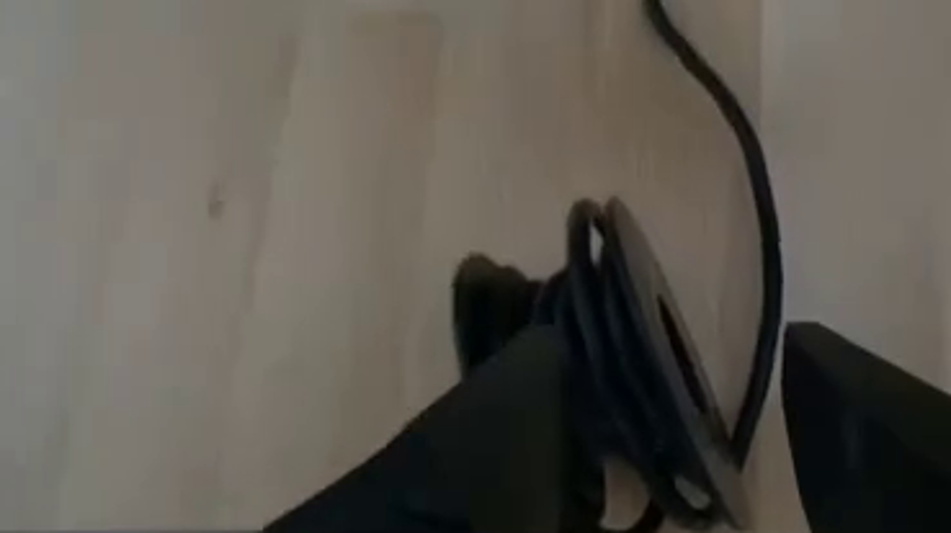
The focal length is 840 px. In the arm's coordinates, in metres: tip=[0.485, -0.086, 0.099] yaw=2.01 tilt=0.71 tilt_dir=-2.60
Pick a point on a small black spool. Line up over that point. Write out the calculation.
Small black spool: pixel (648, 420)
Going straight down, the gripper lands at: (677, 402)
Gap right in the image ≈ -0.005 m
Gap up in the image ≈ -0.003 m
Image right, in the arm's axes = (cos(yaw), sin(yaw)) = (cos(2.01), sin(2.01)) = (-0.425, 0.905)
Image up, in the arm's axes = (-sin(yaw), cos(yaw)) = (-0.905, -0.425)
Move = gap right · image right + gap up · image up = -0.005 · (-0.425, 0.905) + (-0.003) · (-0.905, -0.425) = (0.005, -0.003) m
New position = tip + move = (0.485, -0.086) + (0.005, -0.003) = (0.490, -0.089) m
Length of the move = √(0.005² + (-0.003)²) = 0.006 m
Lined up already (within 0.02 m)? 0.006 < 0.02, so yes
